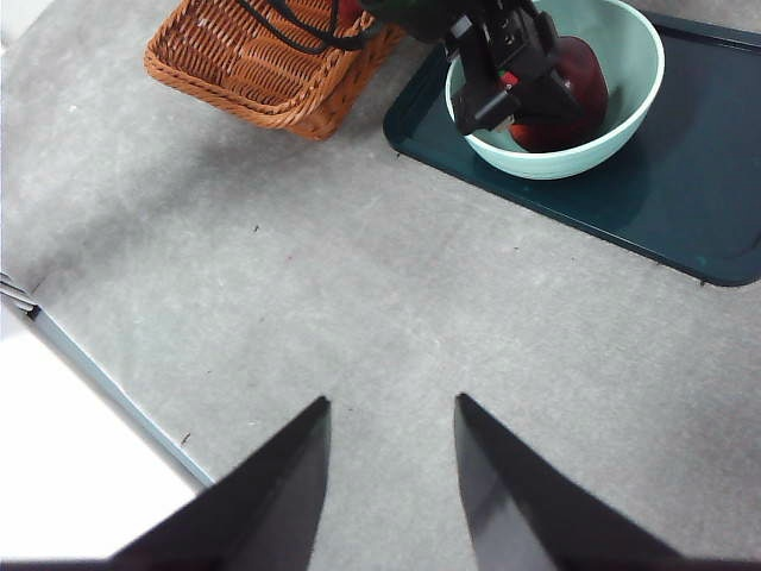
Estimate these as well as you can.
Need to align with the tray at 679,196: what's my horizontal and vertical correction?
Options: 0.167m left, then 0.006m up | 0.167m right, then 0.006m up
Answer:
0.167m right, then 0.006m up
Advance the TCP 0.1m along its approach direction: would it remain short of the tray at 679,196?
Options: No | Yes
Answer:
Yes
